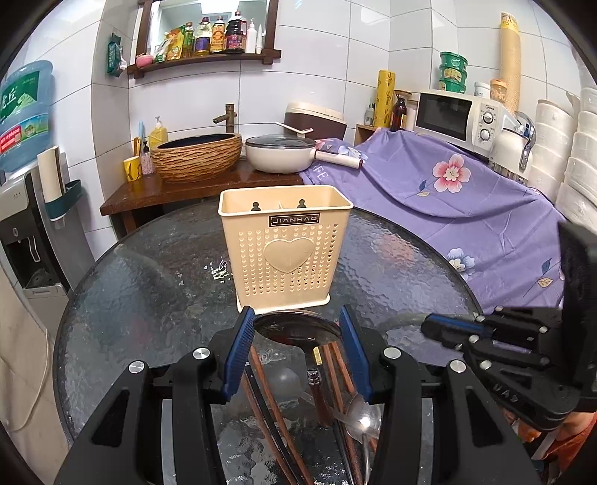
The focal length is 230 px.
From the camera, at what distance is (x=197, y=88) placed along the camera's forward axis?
846mm

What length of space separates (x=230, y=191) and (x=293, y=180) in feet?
1.964

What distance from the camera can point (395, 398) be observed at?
5.5 cm

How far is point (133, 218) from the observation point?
695 mm

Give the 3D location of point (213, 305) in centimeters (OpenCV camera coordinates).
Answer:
(-12.5, 8.0, 31.3)

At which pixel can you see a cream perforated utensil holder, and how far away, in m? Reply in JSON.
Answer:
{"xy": [286, 239], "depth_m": 0.244}

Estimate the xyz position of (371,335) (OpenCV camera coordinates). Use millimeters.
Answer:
(31, 37, 90)

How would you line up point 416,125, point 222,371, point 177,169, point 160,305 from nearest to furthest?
1. point 222,371
2. point 160,305
3. point 177,169
4. point 416,125

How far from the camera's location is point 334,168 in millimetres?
829

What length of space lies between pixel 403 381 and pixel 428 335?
11.0cm

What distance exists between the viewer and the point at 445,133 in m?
0.750

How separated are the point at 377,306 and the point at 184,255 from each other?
0.357 metres

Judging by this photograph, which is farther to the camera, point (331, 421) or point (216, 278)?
point (216, 278)

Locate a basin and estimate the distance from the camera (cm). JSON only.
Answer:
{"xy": [198, 155], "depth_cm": 68.4}

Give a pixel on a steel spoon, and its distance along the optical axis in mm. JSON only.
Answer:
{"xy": [364, 416], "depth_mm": 178}

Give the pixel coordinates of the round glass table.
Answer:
(149, 284)

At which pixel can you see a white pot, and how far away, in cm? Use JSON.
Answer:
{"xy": [280, 153], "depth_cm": 75.9}

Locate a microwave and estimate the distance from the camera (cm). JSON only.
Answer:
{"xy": [459, 116], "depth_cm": 64.9}

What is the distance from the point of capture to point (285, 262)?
26.3cm

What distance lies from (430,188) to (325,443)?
2.822ft

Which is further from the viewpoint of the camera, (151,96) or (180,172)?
(151,96)

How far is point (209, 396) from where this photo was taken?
64 mm

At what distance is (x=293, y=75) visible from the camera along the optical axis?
3.120 ft
